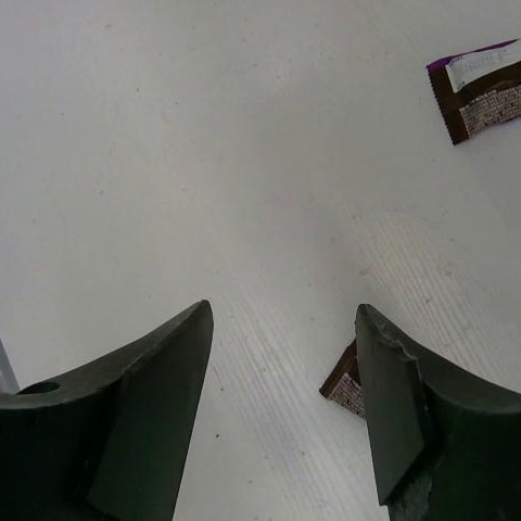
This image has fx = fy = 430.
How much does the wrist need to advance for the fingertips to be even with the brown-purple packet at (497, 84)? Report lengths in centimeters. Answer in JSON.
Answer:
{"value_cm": 18.5}
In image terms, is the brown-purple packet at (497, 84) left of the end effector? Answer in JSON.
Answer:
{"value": false}
